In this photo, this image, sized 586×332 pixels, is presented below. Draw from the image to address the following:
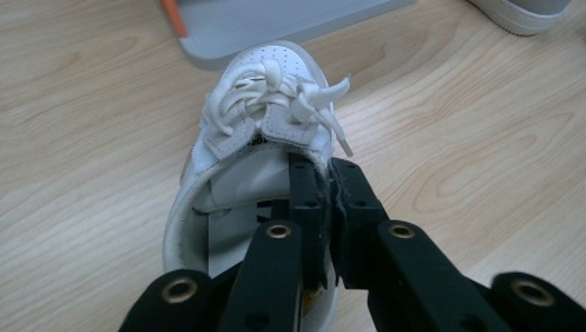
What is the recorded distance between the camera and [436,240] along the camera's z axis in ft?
0.620

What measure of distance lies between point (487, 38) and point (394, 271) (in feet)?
1.006

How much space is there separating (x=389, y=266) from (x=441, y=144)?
7.22 inches

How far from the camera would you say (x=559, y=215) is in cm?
20.5

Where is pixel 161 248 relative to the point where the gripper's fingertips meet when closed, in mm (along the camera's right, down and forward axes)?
(-85, 40, 58)

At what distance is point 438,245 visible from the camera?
0.616 ft

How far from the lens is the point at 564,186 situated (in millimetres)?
216

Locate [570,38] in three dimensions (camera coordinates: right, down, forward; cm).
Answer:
(27.1, -12.5, 29.2)

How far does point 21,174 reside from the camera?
0.595 ft

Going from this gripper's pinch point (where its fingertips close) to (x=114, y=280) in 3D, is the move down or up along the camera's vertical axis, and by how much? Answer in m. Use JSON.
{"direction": "down", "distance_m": 0.054}

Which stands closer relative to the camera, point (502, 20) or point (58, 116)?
point (58, 116)

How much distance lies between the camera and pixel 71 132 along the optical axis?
0.197m

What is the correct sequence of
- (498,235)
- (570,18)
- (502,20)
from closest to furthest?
(498,235)
(502,20)
(570,18)

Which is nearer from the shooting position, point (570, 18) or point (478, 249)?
point (478, 249)

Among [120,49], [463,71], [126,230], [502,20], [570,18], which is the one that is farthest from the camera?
[570,18]

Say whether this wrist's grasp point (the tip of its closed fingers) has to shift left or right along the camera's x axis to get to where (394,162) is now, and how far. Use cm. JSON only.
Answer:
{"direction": "right", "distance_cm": 6.2}

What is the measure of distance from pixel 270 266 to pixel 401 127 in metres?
0.192

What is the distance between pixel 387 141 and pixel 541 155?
0.120 m

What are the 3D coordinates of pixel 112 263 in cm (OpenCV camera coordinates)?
(-10.0, 5.4, 16.5)

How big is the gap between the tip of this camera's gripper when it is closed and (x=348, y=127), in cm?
11.7

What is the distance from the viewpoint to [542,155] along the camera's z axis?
0.226m

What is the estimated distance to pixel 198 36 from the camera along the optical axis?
234 mm

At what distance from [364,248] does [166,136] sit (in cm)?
16.8

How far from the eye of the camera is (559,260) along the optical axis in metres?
0.191

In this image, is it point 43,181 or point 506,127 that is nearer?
point 43,181

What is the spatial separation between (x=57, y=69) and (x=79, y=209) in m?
0.115

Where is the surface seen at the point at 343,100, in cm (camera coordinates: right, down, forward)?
(3.9, -5.1, 23.1)
